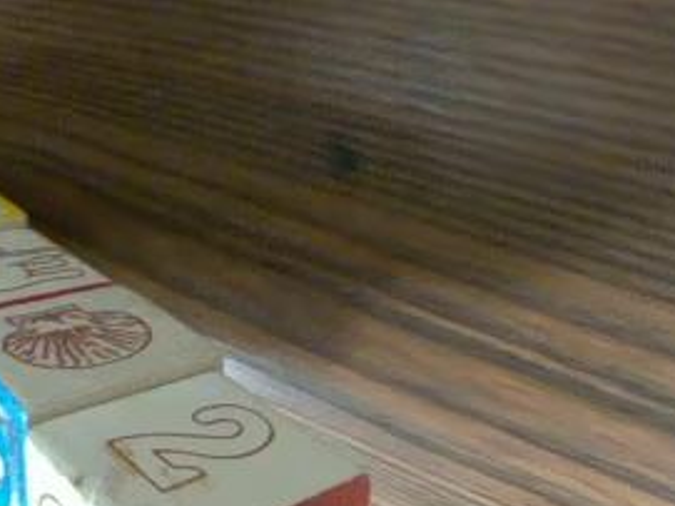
**What distance is the spot at pixel 133,320 from the camera at? [meters]**
0.120 m

**hey which is further back, the spot at pixel 207,6 or the spot at pixel 616,340**
the spot at pixel 207,6

**Estimate the distance between the camera and the spot at pixel 589,347. [meters]**
0.114 m

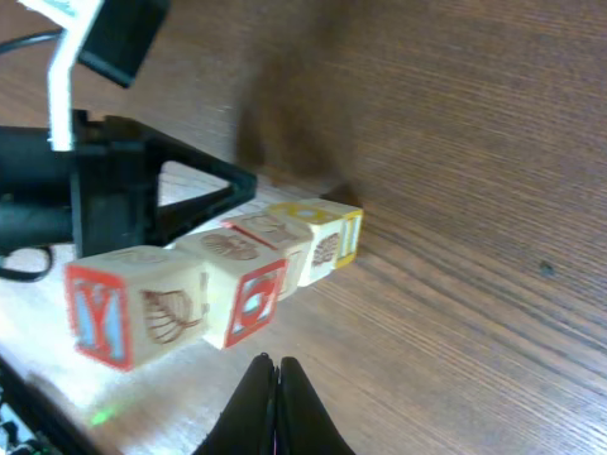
**What distance is the spot at pixel 429,123 from the camera at? [meters]**
0.211 m

**hey which is further back, the spot at pixel 249,341 or the spot at pixel 443,415**
the spot at pixel 249,341

**Estimate the distance between the camera and the spot at pixel 141,133. [meters]**
0.184 m

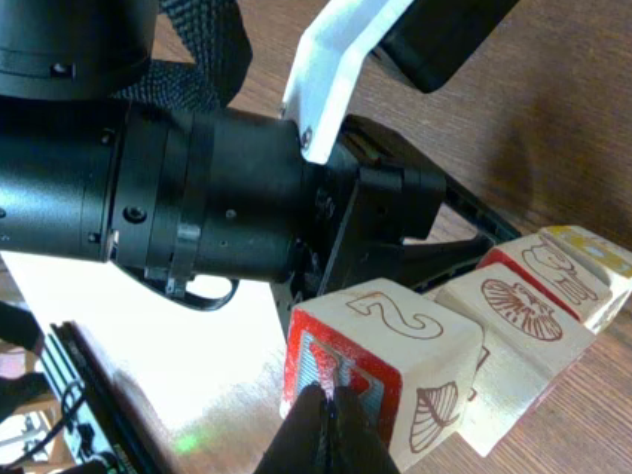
**What distance is the spot at pixel 562,440 from the camera at? [meters]**
0.208 m

**hey which is further back, the spot at pixel 561,176 or the spot at pixel 214,366**
the spot at pixel 214,366

**Estimate the distance between the camera and the spot at pixel 561,256. [meters]**
0.149 m

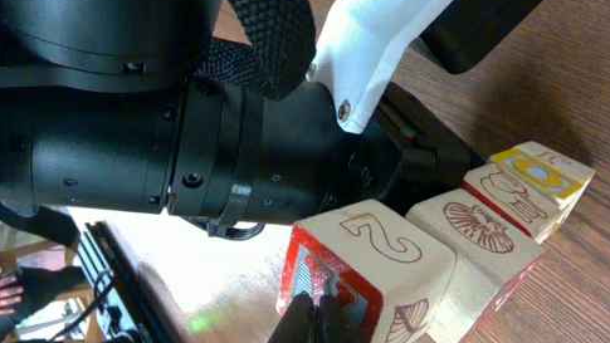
**What distance is the spot at pixel 81,27 from the camera at? [meters]**
0.080 m

**hey which is further back, the spot at pixel 39,91 or the spot at pixel 337,47**
the spot at pixel 337,47

**Estimate the distance between the camera and the spot at pixel 502,92. [meters]**
0.207 m

